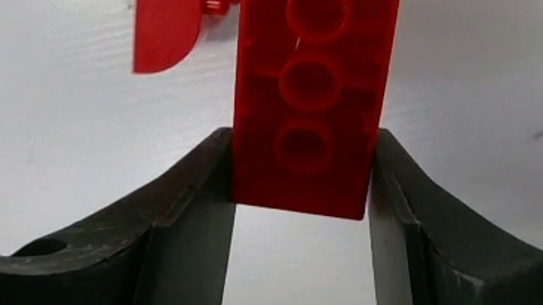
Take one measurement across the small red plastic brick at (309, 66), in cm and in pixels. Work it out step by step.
Real size ≈ 3.3 cm
Endpoints: (237, 56), (387, 78)
Apparent size = sqrt((387 - 237)^2 + (78 - 56)^2) = 152 px
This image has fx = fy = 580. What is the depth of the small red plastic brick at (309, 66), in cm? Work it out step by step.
Distance from the camera = focal length * real size / apparent size = 580 * 3.3 / 152 = 12.6 cm
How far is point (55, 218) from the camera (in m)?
0.226
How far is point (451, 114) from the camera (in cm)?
19.2
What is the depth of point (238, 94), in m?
0.131
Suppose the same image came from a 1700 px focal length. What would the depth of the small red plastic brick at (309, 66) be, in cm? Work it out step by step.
Distance from the camera = focal length * real size / apparent size = 1700 * 3.3 / 152 = 36.9 cm
